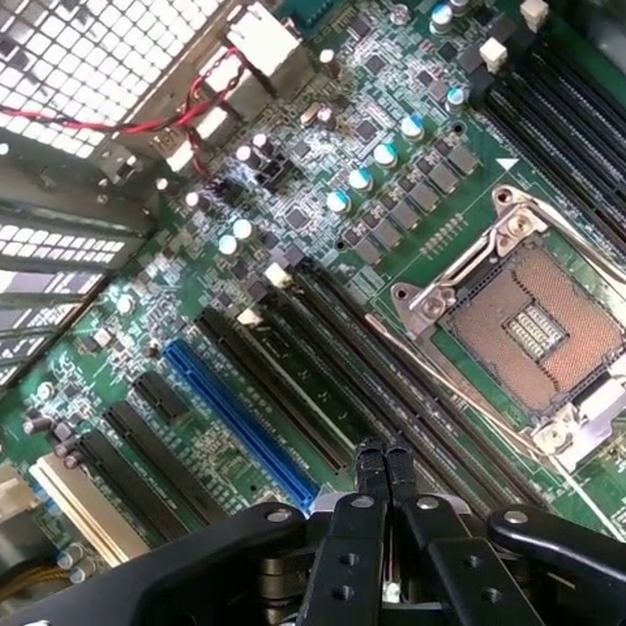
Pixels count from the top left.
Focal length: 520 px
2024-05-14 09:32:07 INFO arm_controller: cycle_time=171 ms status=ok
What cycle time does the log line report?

171 ms

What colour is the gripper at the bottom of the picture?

The gripper is mostly black.

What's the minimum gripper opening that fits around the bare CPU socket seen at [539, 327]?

0.058 metres

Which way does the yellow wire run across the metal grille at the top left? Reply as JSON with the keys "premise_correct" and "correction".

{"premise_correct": false, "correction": "The wiring in front of the grille at the top left is red and black, not yellow."}

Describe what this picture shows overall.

It looks down into an open computer case at a motherboard packed with memory slots, expansion slots and small components. Metal grilles and slotted panels of the case are on the left, and a two-fingered gripper reaches in from the bottom.

